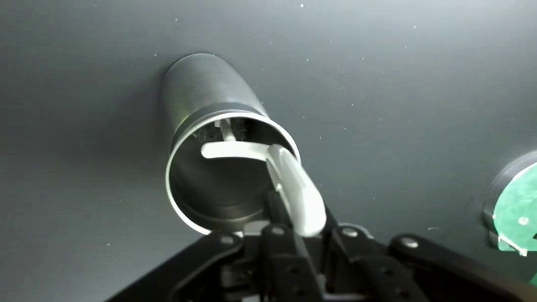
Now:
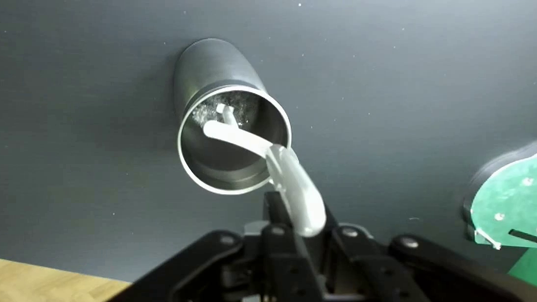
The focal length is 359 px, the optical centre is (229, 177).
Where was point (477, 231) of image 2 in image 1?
[500, 238]
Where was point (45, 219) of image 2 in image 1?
[32, 256]
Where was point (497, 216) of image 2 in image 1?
[520, 220]
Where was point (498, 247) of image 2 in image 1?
[524, 253]
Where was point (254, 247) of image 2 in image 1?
on the gripper
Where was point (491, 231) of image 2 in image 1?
[515, 236]
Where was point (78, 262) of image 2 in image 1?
[71, 300]
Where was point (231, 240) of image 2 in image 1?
on the gripper
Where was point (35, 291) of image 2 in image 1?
out of view
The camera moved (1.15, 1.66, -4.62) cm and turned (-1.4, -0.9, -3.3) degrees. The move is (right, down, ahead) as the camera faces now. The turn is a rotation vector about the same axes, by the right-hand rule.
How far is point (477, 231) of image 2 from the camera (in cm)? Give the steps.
Same point in image 1: (500, 238)
Lens distortion: small
Without the rotation = (500, 238) rotated by (1.4, 0.9, 3.3) degrees = (504, 245)
Disparity in x = 504 - 477 = 27 px
Pixels from centre = 504 - 229 = 275 px
Depth = (focal length × move right - pixels from centre × move ahead) / disparity = (359 × 1.15 - 275 × (-4.62)) / 27 = (412.85 - (-1270.5)) / 27 = 1683.35 / 27 = 62.3 cm
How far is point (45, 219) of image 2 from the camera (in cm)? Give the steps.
Same point in image 1: (32, 256)
Lens distortion: small
Without the rotation = (32, 256) rotated by (1.4, 0.9, 3.3) degrees = (36, 235)
Disparity in y = 235 - 219 = 16 px
Pixels from centre = 235 - 177 = 58 px
Depth = (focal length × move down - pixels from centre × move ahead) / disparity = (359 × 1.66 - 58 × (-4.62)) / 16 = (595.94 - (-267.96)) / 16 = 863.9 / 16 = 54.0 cm
